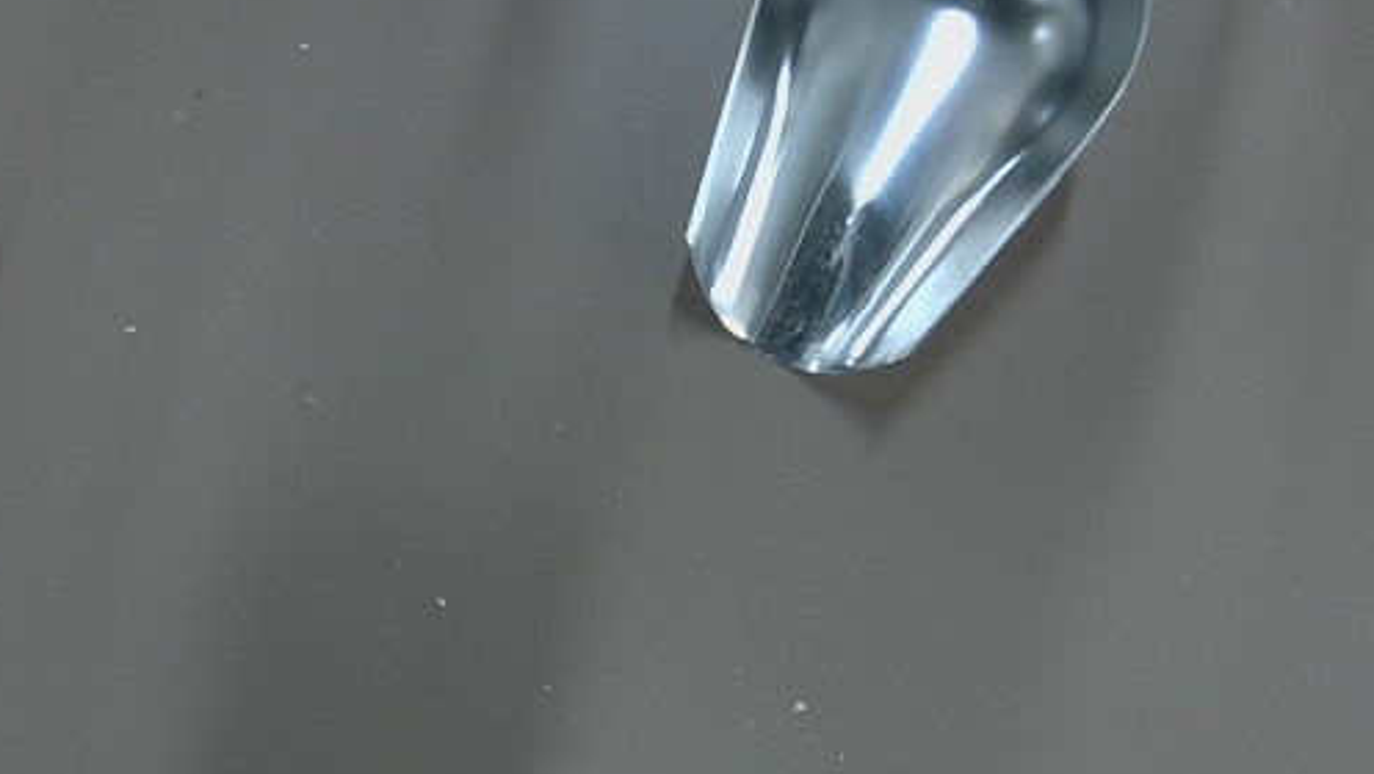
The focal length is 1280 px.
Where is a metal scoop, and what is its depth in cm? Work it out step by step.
Location: (949, 23)
Edge pixels: (755, 9), (1086, 142)
Size in pixels = √((1086 - 755)² + (142 - 9)²) = 357 px
Real size ≈ 9.3 cm
Distance = focal length · real size / size in pixels = 1280 · 9.3 / 357 = 33.3 cm
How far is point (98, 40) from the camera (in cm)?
37.4
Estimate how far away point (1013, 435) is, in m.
0.360
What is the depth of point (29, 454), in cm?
36.1
